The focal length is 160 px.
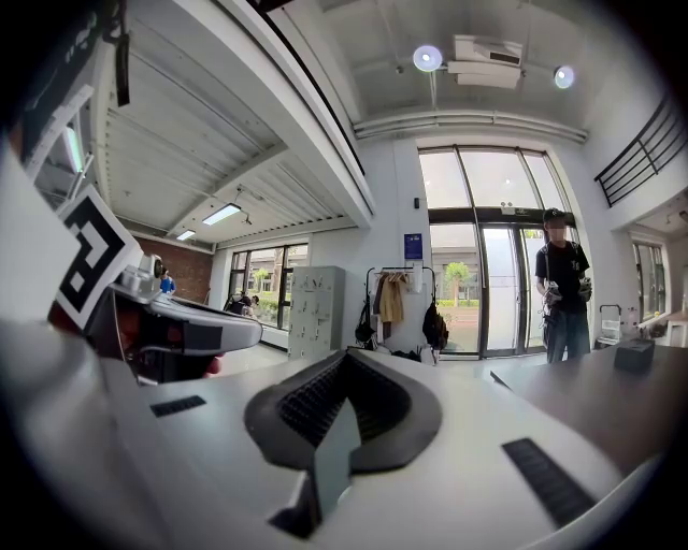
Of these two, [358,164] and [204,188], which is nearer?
[204,188]

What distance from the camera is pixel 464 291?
237.8 centimetres

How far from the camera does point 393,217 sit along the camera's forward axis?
275.2cm

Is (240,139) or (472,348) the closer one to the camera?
(240,139)

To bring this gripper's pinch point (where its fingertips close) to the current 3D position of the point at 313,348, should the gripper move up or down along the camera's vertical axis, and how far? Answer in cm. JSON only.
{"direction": "down", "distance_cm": 124.5}

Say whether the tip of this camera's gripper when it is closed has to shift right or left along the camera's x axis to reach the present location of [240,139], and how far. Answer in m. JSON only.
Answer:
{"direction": "left", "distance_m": 1.109}

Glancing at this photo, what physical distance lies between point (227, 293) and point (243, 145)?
4.959m

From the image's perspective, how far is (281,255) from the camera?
4.041 metres

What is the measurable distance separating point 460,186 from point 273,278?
4.754m

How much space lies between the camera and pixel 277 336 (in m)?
3.368

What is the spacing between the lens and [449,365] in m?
2.018

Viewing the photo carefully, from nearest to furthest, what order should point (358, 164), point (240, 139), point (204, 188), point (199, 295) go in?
point (240, 139), point (204, 188), point (358, 164), point (199, 295)

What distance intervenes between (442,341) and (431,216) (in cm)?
210.8

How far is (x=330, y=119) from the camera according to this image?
1.222 m

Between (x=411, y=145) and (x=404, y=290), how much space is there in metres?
3.047

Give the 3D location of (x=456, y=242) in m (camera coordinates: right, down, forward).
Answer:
(1.955, -0.490, 2.529)

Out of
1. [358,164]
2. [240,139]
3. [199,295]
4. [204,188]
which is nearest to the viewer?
[240,139]

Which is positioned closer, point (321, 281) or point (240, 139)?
point (240, 139)

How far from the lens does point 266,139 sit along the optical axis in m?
1.312

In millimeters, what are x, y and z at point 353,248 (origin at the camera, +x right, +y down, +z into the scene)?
(132, -393, 2974)

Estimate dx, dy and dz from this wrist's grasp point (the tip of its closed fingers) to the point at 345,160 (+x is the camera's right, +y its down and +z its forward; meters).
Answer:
(0.002, -1.331, 1.576)

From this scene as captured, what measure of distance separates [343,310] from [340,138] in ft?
8.355

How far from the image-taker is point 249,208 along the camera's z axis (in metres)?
2.712

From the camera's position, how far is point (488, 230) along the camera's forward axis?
2.322 meters

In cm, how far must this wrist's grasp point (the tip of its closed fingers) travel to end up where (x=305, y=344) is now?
280.2

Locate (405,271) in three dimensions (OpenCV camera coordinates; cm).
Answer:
(90.7, 2.1, 237.0)

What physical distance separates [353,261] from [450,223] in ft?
6.366
